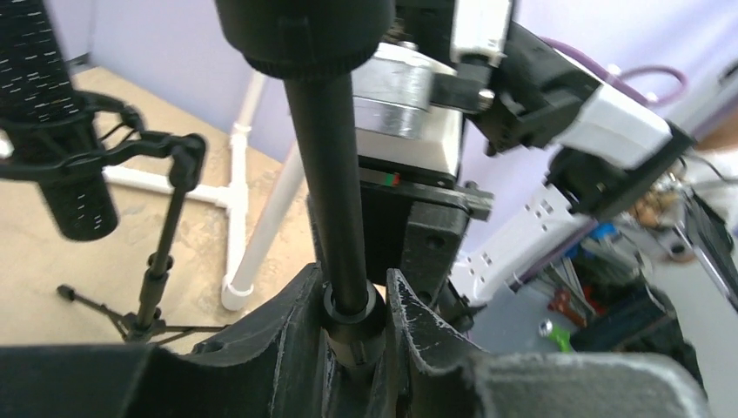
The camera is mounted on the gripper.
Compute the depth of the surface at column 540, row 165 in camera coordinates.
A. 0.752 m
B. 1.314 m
A.
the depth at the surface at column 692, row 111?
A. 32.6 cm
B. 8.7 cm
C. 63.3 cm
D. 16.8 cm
C.
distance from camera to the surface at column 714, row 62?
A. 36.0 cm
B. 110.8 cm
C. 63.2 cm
C.
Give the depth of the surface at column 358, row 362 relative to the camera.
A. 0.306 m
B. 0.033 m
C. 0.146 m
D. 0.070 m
C.
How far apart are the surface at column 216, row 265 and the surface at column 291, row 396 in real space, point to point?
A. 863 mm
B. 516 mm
B.
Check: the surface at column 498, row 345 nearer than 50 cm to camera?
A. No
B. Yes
A.
